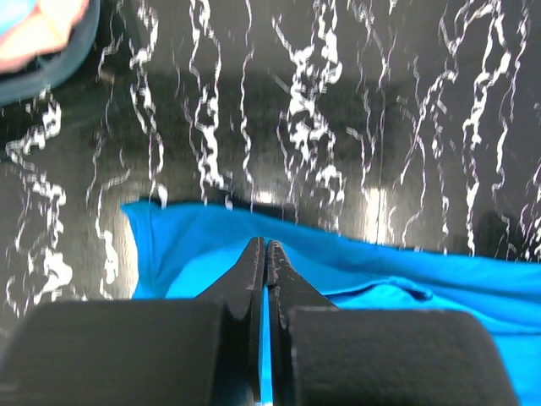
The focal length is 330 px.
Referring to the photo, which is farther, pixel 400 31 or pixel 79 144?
pixel 400 31

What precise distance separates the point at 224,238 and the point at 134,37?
0.22m

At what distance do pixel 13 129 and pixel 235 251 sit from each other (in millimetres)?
243

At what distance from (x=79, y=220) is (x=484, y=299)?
487mm

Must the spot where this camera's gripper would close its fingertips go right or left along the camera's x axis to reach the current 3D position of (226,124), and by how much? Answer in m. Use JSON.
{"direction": "left", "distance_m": 0.046}

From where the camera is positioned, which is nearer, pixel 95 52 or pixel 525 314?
pixel 95 52

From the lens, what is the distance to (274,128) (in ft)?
1.16

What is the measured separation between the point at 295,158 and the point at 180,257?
0.16 metres

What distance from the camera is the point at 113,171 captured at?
0.33 metres

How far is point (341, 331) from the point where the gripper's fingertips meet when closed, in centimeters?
11.8

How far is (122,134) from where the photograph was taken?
12.90 inches

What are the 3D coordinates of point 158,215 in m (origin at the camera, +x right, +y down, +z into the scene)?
(-0.117, 0.009, 0.341)

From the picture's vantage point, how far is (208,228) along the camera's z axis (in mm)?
348

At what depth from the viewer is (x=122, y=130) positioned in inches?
12.87

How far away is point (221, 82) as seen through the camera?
33.7 cm

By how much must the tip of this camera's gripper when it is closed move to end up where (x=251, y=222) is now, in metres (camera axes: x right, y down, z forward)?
(-0.020, -0.002, 0.209)

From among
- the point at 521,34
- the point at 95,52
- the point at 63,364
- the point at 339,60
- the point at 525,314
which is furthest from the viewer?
the point at 525,314

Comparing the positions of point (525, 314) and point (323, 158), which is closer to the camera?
point (323, 158)

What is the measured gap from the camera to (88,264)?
0.34 metres

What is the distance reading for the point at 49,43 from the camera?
0.24m

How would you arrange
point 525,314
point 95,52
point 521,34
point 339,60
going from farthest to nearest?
point 525,314 → point 521,34 → point 339,60 → point 95,52

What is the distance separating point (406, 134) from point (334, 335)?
392mm

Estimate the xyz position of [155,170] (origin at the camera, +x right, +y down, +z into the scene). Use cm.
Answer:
(-11.9, -3.7, 33.8)

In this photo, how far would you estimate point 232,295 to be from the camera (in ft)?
0.28

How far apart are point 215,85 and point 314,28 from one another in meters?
0.12

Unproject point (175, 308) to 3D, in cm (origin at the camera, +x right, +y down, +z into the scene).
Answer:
(-1.0, 1.0, 3.3)

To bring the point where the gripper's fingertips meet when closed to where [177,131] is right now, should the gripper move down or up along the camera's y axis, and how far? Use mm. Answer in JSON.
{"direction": "up", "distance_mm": 96}
